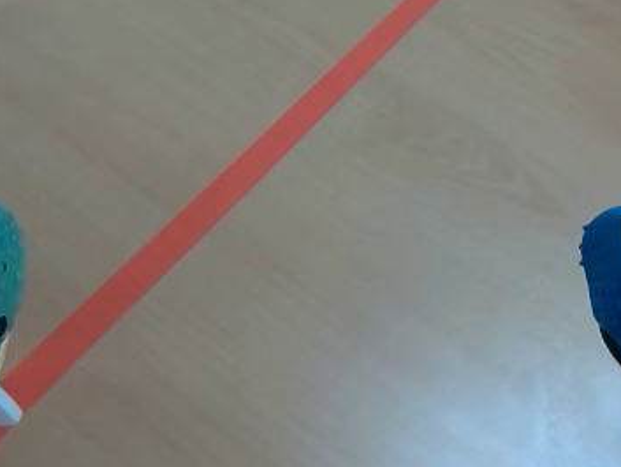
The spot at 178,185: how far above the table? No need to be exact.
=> 0 centimeters.
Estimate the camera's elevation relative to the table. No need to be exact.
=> 33 centimeters.
